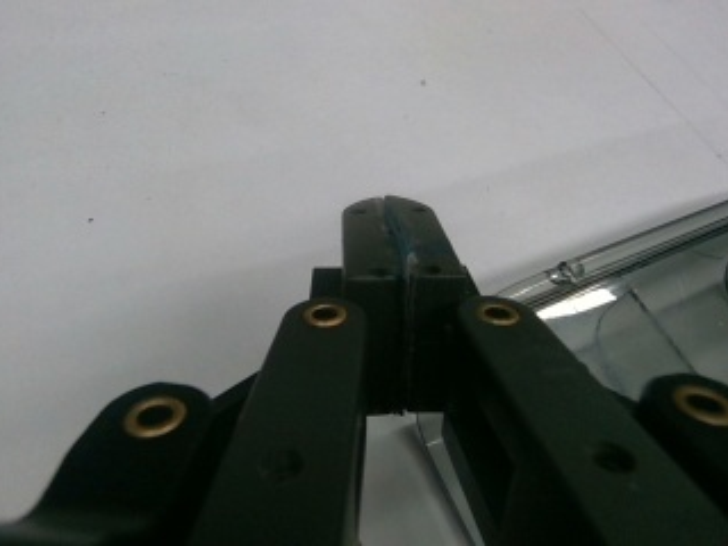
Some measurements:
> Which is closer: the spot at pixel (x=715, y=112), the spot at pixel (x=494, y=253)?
It looks like the spot at pixel (x=494, y=253) is nearer.
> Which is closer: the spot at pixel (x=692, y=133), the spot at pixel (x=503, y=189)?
It looks like the spot at pixel (x=503, y=189) is nearer.
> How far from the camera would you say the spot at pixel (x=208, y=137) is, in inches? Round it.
Roughly 7 inches.
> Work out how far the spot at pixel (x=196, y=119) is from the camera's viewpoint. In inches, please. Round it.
I'd estimate 7 inches.
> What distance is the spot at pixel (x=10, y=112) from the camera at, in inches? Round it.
Estimated at 6 inches.
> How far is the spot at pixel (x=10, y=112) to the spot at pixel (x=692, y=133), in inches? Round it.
~11 inches
